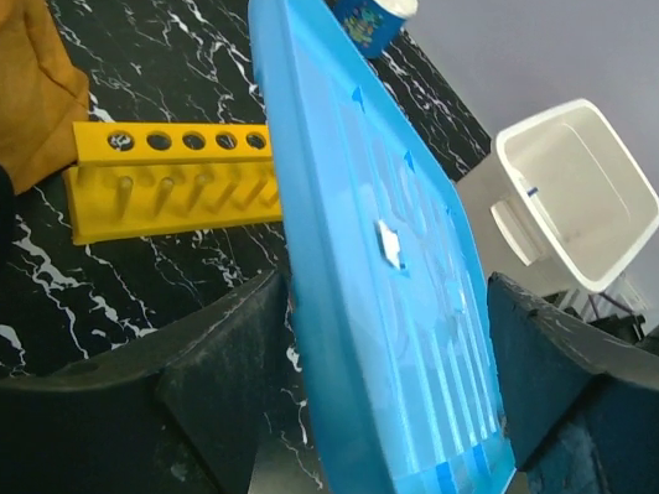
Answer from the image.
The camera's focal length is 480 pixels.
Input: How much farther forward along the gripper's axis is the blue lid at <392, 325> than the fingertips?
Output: 0.016 m
